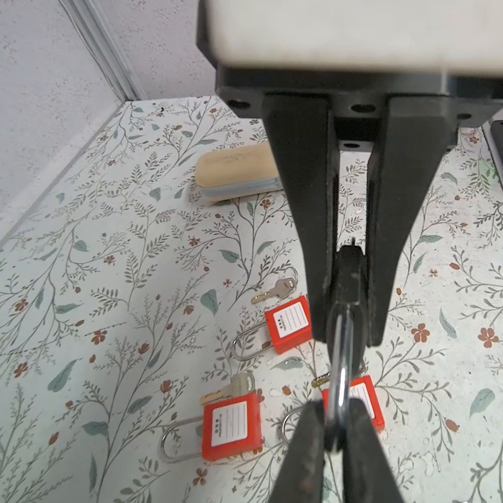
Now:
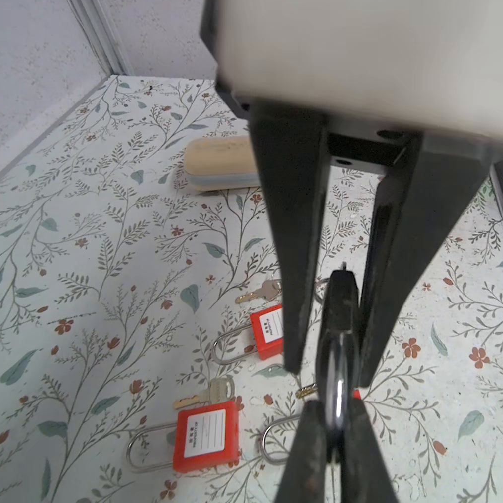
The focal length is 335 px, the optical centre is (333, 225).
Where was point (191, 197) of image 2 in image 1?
[205, 209]
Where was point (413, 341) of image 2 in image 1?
[422, 326]
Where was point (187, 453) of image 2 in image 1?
[214, 442]
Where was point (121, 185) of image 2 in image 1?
[141, 203]
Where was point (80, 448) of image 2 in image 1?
[120, 444]
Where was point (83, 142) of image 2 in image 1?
[105, 167]
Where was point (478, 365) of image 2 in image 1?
[488, 344]
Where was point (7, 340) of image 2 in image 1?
[51, 352]
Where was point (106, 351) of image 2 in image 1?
[138, 356]
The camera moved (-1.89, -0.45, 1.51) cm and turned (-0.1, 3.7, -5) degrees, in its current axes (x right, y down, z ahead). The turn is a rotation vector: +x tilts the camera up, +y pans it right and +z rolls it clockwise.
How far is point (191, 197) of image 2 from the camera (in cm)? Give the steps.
In image 1: (205, 209)
Lens distortion: small
With the camera's turn undone = (205, 209) rotated by (0.1, -3.7, 5) degrees = (182, 196)
Shift in x = 182 − 191 = -9 px, too small to triangulate
Depth by eye ≈ 45.7 cm
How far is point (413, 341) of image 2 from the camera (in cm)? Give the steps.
In image 1: (422, 326)
Lens distortion: small, but non-square pixels can throw off triangulation
Depth by eye ≈ 32.6 cm
